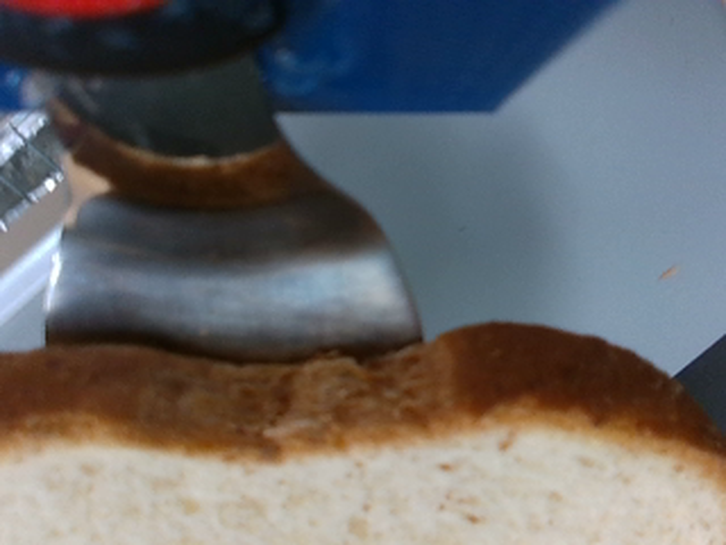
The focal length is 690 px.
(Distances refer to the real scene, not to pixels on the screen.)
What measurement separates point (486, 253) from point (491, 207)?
0.049ft

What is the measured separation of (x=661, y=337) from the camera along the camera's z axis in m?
0.248

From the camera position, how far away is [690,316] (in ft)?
0.813

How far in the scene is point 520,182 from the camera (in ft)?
0.692

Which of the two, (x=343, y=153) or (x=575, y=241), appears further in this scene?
(x=575, y=241)

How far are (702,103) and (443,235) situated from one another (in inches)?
3.55

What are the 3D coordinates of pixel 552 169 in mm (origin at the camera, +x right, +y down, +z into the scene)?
(54, -30, 212)

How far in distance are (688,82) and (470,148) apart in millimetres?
71

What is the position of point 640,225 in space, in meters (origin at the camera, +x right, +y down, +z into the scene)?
(0.087, -0.014, 0.227)

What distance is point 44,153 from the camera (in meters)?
0.180

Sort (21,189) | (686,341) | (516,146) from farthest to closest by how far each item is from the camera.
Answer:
(686,341) → (516,146) → (21,189)

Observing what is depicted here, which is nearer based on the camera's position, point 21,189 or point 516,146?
point 21,189

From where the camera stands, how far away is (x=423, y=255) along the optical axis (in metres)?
0.212

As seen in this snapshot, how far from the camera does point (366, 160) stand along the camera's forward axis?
196 mm

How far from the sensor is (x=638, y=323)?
243 mm

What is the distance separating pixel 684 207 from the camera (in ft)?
0.751

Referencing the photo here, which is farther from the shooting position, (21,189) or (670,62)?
(670,62)

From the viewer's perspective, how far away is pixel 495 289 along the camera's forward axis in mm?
224

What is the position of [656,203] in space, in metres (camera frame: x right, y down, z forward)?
(0.091, -0.021, 0.226)

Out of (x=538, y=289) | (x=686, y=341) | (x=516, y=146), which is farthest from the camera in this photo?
(x=686, y=341)

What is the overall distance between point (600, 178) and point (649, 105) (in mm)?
26

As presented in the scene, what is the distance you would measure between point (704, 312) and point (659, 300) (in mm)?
21

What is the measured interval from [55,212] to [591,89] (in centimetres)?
15.3
